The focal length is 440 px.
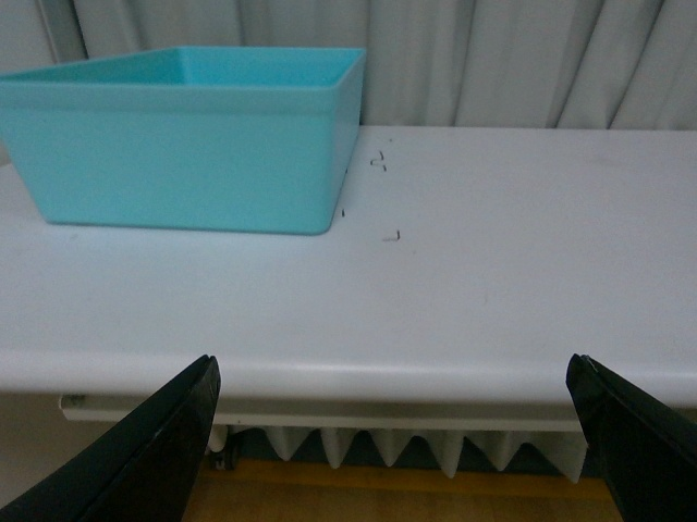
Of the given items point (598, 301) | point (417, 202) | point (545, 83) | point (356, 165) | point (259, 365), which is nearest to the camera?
point (259, 365)

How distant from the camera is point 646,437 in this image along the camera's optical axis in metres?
0.077

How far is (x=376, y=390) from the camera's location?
0.237 metres

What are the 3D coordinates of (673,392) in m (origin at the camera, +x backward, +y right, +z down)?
(-0.234, 0.177, 0.068)

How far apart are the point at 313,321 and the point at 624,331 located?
0.631 ft

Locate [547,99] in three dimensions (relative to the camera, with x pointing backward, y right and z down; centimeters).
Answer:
(-56.5, 26.1, -22.0)

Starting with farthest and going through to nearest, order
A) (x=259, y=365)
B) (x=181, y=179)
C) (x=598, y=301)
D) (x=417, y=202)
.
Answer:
(x=417, y=202)
(x=181, y=179)
(x=598, y=301)
(x=259, y=365)

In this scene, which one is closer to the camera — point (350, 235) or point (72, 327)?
point (72, 327)

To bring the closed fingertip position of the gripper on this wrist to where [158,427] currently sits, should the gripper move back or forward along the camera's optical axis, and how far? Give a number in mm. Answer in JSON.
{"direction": "back", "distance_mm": 27}

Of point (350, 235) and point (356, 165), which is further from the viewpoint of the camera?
point (356, 165)

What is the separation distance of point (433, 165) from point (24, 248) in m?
0.397

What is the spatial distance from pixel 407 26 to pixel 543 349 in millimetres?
429

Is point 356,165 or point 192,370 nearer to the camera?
point 192,370

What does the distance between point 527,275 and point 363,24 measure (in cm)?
39.3

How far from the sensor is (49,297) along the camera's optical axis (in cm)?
28.7

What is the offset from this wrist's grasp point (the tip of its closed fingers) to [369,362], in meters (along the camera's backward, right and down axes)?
(-0.140, 0.003, 0.032)

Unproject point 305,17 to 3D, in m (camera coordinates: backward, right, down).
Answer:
(-0.539, -0.053, -0.312)

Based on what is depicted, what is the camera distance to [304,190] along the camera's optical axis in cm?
33.4

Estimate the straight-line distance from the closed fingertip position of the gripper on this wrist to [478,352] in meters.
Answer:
0.162

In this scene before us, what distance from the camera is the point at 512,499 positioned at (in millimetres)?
862

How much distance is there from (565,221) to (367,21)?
0.337 m

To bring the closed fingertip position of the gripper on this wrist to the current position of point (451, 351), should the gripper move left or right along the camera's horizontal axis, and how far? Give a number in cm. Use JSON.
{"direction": "right", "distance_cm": 5.0}

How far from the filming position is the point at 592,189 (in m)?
0.458

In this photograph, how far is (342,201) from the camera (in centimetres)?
41.7

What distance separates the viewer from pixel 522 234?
37.1 centimetres

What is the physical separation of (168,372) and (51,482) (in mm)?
183

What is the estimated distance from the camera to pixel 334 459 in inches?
34.72
